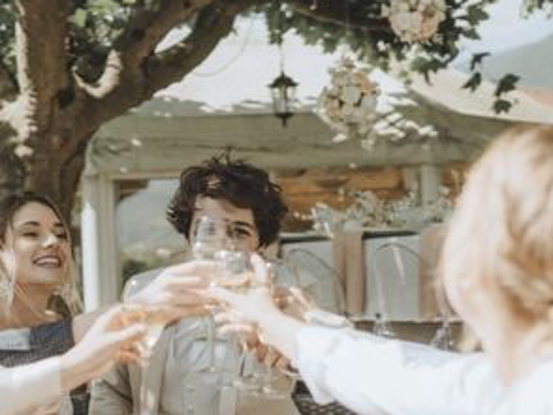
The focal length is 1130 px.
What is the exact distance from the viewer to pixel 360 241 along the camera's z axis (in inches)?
276

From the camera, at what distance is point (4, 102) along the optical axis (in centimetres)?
631

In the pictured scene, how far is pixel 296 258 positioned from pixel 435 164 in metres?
3.00

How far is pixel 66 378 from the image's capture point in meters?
2.60

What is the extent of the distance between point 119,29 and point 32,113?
7.77 feet

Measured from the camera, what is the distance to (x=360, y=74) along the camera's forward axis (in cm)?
780

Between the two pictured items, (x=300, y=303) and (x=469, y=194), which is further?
(x=300, y=303)

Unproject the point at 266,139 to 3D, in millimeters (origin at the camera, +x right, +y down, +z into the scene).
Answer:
(-93, -579, 9760)

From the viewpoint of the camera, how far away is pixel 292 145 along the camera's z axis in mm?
9799

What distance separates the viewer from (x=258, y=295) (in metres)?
2.84

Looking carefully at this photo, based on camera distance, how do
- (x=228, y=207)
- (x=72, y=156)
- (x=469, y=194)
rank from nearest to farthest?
(x=469, y=194), (x=228, y=207), (x=72, y=156)

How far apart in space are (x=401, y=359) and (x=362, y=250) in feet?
14.8

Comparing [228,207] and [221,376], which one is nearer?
[221,376]

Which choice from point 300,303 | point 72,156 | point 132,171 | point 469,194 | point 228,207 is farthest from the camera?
point 132,171

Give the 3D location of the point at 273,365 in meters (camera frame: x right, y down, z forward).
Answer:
(-0.01, 0.40, 2.89)

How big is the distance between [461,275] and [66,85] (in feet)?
15.4

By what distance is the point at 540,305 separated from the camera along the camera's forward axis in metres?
1.84

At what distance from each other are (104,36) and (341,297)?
2.88m

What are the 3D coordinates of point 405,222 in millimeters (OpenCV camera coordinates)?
(896, 108, 8077)

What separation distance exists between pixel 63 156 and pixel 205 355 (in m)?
3.26

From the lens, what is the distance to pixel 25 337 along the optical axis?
315 cm

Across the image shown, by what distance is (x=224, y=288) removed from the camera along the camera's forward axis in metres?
2.79
